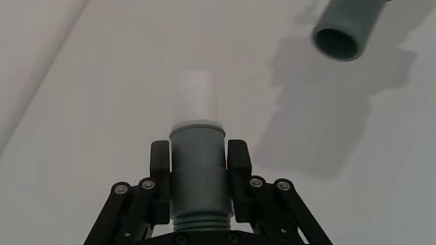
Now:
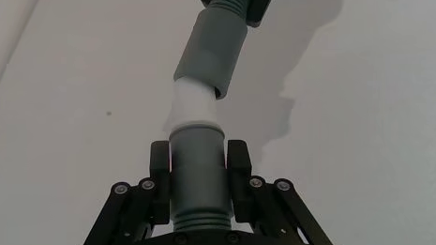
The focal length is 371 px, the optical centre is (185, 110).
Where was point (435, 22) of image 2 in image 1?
out of view
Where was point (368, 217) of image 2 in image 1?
out of view
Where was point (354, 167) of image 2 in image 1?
out of view
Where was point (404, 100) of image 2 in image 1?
out of view
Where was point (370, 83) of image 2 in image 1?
out of view
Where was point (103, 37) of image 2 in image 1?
[180, 4]
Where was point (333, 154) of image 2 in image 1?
[421, 157]
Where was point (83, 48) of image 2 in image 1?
[159, 13]
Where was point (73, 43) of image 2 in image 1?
[149, 7]
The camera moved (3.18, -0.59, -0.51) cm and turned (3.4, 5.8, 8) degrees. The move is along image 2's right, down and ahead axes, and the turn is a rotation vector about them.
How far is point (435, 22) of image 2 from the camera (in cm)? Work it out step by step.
Same point in image 1: out of view, so can't triangulate
Estimated depth ~ 31.2 cm
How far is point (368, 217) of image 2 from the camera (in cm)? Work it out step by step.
Same point in image 1: out of view, so can't triangulate
Estimated depth ~ 23.8 cm
